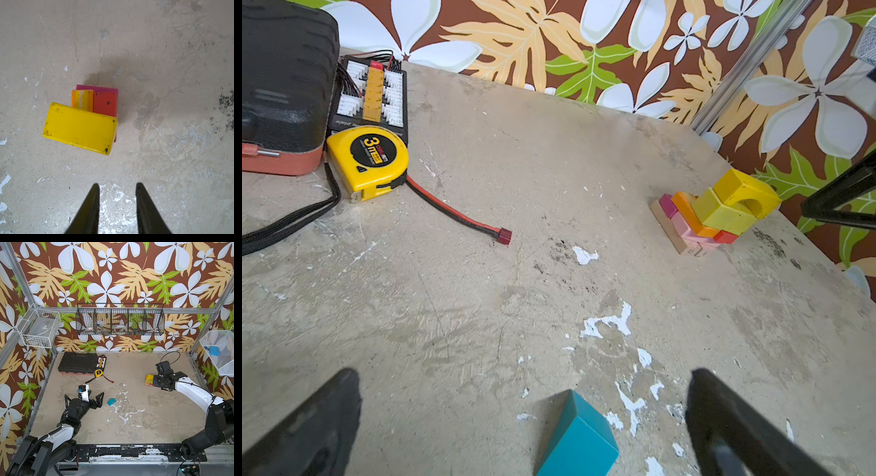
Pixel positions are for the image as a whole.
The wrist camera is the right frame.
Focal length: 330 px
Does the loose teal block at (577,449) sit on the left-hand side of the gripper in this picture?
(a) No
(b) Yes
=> (a) No
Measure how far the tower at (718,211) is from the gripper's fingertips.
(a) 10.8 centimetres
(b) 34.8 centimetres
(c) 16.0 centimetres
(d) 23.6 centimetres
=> (b) 34.8 centimetres
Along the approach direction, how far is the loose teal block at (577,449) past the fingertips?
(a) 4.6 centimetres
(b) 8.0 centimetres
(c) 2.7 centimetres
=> (a) 4.6 centimetres
